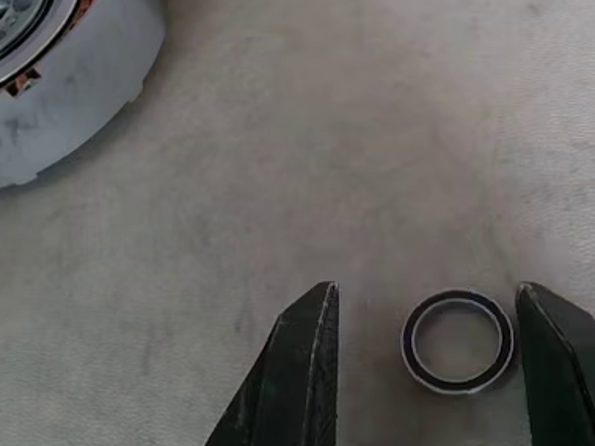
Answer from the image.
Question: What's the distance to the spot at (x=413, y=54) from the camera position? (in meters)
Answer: 0.154m.

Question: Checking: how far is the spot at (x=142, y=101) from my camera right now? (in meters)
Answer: 0.177m.

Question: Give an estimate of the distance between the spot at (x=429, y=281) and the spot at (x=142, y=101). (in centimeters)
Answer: 10.1cm.

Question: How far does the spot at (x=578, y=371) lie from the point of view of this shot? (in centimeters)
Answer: 7.2cm.

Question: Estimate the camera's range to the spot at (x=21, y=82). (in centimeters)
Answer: 15.7cm.

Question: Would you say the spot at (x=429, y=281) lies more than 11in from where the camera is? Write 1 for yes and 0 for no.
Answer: 0

